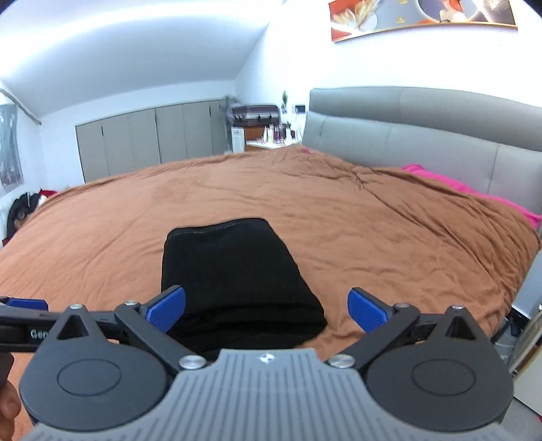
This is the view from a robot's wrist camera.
Does the spot at pixel (390, 38) lie farther from the camera than the pants @ (233, 278)?
Options: No | Yes
Yes
Find the depth of the spot at pixel (254, 19).
Options: 124.0 centimetres | 77.9 centimetres | 197.4 centimetres | 314.2 centimetres
197.4 centimetres
In this photo, does the spot at pixel (339, 188) lie less than 68 centimetres from the point the shot was taken from?
Options: Yes | No
No
Compute the norm of the vector from the spot at pixel (337, 191) to the pants @ (233, 278).
Options: 213.9 centimetres | 71.7 centimetres | 123.8 centimetres | 41.5 centimetres
71.7 centimetres
How far is the spot at pixel (384, 96) from where the picture was taken?
Options: 651.8 centimetres | 215.9 centimetres | 375.1 centimetres | 124.3 centimetres
124.3 centimetres
